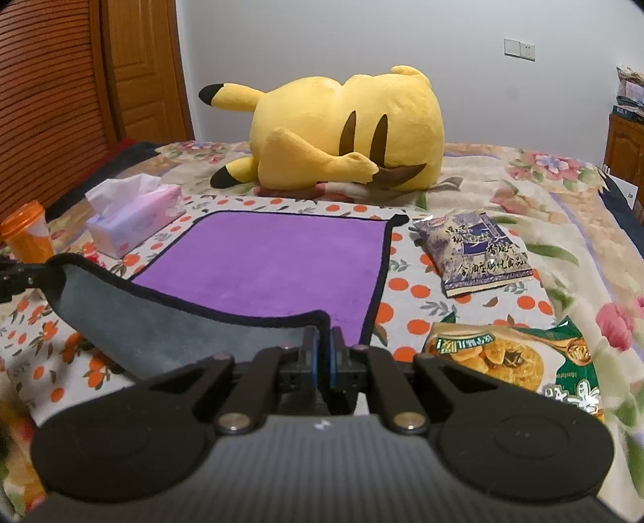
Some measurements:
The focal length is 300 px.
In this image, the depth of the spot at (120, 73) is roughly 43 inches.
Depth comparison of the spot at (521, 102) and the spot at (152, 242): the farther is the spot at (521, 102).
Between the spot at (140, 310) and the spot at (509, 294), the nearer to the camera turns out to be the spot at (140, 310).
